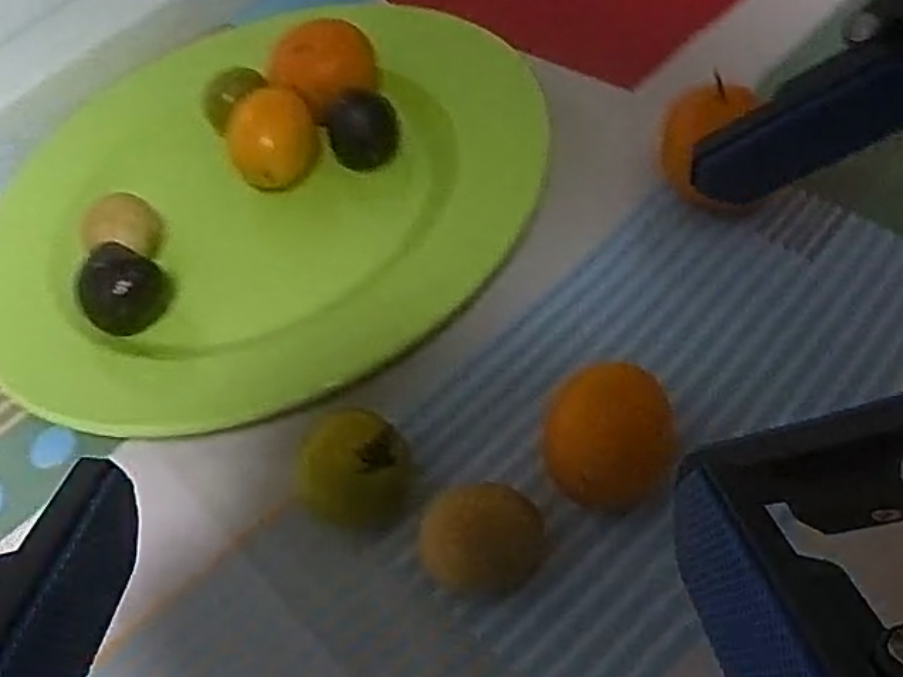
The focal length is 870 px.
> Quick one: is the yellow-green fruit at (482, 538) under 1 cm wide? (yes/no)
No.
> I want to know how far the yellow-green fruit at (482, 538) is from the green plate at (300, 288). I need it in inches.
Around 4.6 in, point to point.
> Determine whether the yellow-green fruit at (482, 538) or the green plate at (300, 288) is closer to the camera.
The nearer one is the yellow-green fruit.
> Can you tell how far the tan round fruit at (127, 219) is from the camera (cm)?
About 29.1 cm from the camera.
